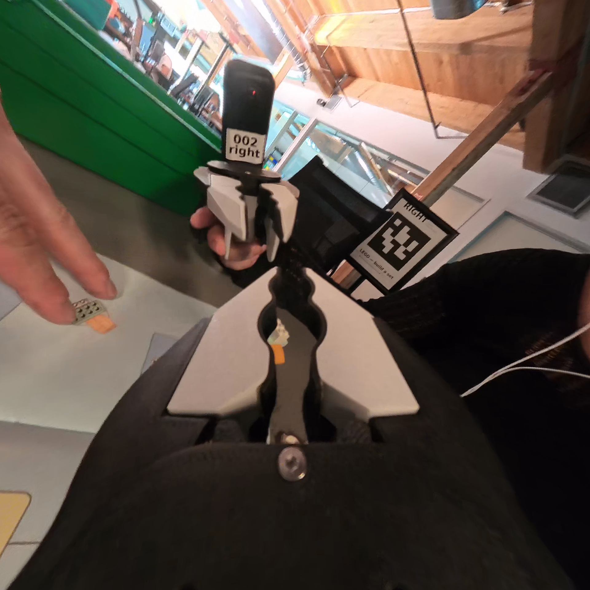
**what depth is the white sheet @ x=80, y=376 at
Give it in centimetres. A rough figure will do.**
12 cm

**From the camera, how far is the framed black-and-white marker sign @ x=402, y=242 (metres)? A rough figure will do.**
0.88 m

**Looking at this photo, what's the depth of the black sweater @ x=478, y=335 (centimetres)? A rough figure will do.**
31 cm

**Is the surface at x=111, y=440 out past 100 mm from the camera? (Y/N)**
N

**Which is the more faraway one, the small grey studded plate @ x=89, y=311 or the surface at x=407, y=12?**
The surface at x=407, y=12

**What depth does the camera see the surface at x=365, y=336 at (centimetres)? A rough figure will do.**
9 cm

